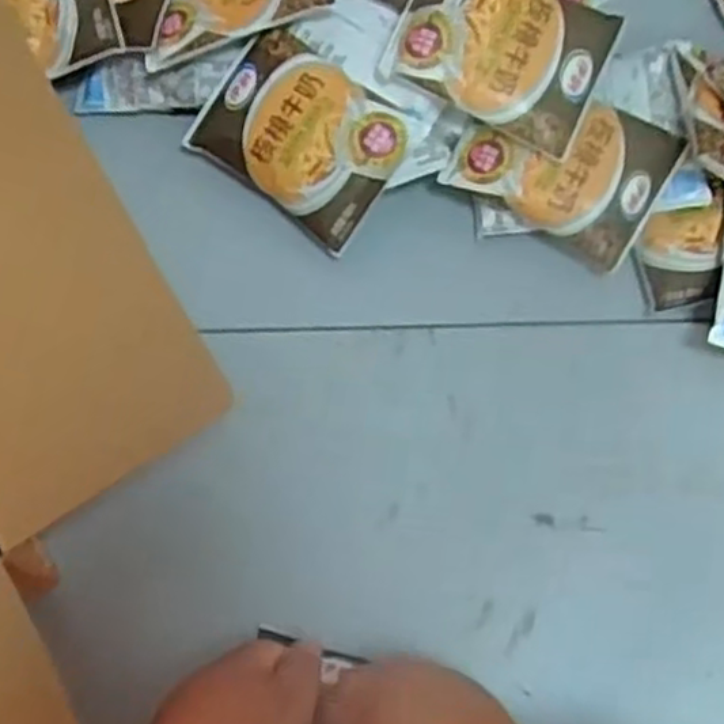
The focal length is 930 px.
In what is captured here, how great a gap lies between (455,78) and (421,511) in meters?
0.274

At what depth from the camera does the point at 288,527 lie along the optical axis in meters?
0.582

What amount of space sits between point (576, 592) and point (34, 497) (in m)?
0.321

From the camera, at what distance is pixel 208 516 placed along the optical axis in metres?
0.578

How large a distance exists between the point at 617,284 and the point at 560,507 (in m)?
0.156

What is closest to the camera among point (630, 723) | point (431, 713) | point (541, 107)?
point (431, 713)

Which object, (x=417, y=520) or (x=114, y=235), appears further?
(x=417, y=520)

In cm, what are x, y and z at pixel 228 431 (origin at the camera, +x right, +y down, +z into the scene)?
(-8.5, 4.4, 59.0)

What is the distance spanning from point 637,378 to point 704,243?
10.3cm

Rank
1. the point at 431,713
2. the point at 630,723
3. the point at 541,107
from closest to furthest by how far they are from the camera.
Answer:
the point at 431,713
the point at 630,723
the point at 541,107

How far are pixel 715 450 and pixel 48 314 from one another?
1.356ft

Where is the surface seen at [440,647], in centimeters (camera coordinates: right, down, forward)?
(4.7, 17.0, 55.1)

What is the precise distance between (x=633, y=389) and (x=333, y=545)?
217 mm

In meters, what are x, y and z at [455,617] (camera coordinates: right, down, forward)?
(0.056, 0.153, 0.556)

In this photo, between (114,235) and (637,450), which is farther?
(637,450)

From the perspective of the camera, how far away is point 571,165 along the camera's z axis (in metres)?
0.606

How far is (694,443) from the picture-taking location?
23.53 inches

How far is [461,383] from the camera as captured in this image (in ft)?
1.986

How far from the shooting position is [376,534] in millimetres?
579

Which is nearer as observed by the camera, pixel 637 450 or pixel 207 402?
pixel 207 402

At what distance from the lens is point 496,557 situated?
1.861 ft

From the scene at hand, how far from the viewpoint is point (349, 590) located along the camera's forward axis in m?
0.570

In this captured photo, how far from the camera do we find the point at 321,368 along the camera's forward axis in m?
0.608
